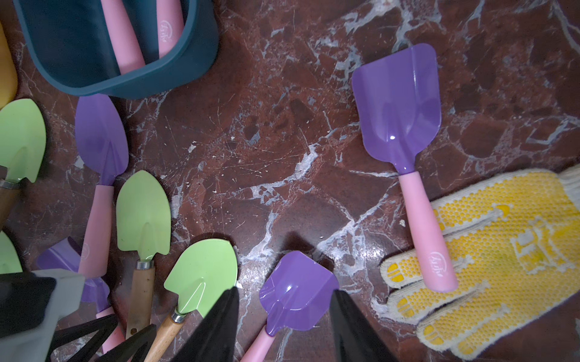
The purple square-bladed shovel located at 298,291 has a depth from the camera of 0.227 m.
From where the picture was taken, the spot at pixel 278,111 is about 0.217 m away.
Going straight from the spot at pixel 174,104 to the purple square-bladed shovel located at 298,291 covers 0.243 m.
Comparing the spot at pixel 85,92 with the spot at pixel 174,104, the nearer to the camera is the spot at pixel 85,92.
The photo places the spot at pixel 108,164 at a depth of 0.252 m.
Measured in 3D, the distance from the spot at pixel 296,74 to the spot at pixel 430,313 is 0.272 m.
